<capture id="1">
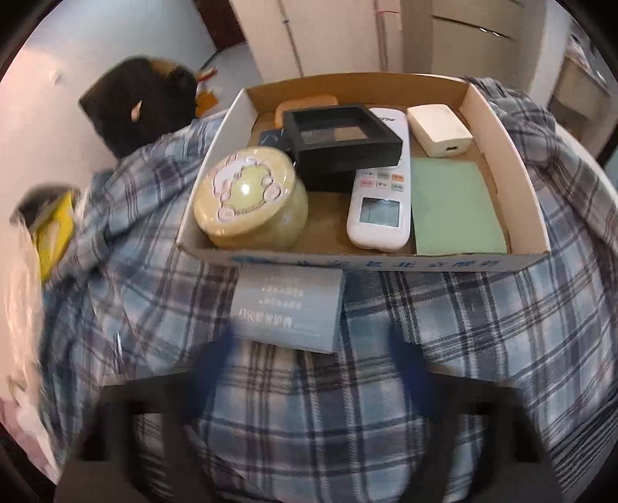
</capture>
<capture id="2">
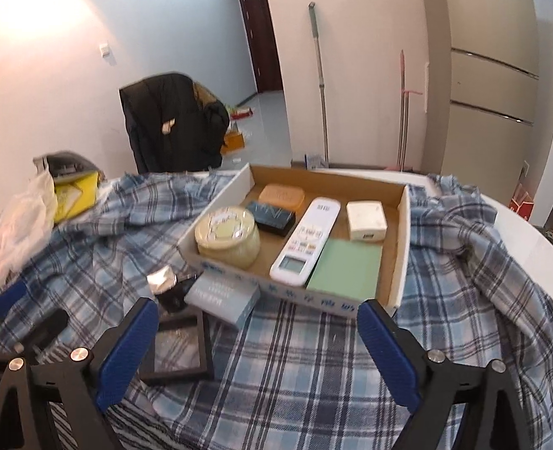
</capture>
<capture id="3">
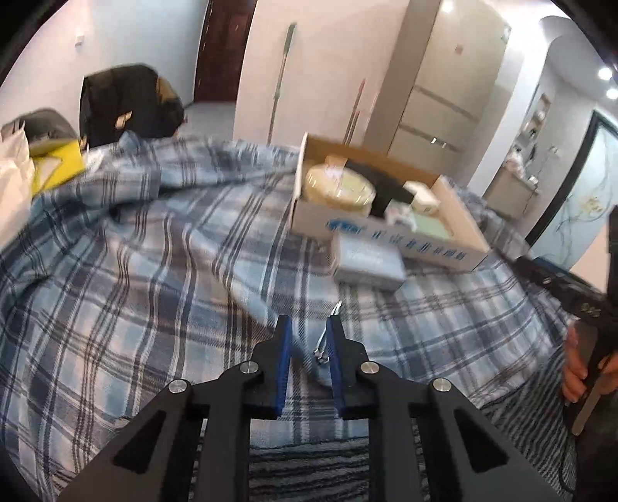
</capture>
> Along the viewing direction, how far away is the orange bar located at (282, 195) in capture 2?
355 millimeters
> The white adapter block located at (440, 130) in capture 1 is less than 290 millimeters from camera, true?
yep
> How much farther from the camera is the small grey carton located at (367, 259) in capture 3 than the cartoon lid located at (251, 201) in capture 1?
66 millimeters
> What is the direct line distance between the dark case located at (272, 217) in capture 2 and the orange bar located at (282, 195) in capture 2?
44 millimeters
